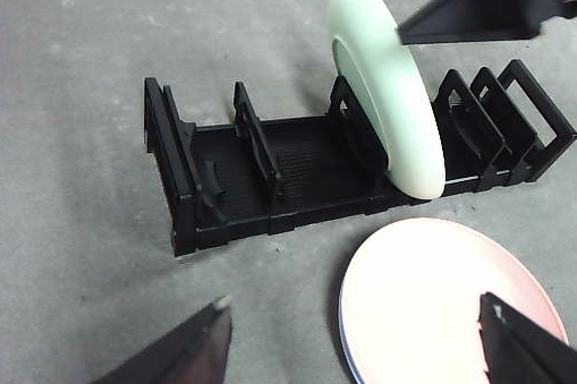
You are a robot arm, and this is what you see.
Prompt: Which way must the camera pan, left or right, for the white plate near (x=379, y=68) to arrive at the middle of the frame?
Response: Right.

Prompt: To set a cup down right next to the pink plate near (x=417, y=278), which side of the image should it go on, left or right?
Response: Right.

Prompt: If you covered the left half of this photo with your hand, would most of the pink plate near (x=417, y=278) still be visible?
Response: Yes.

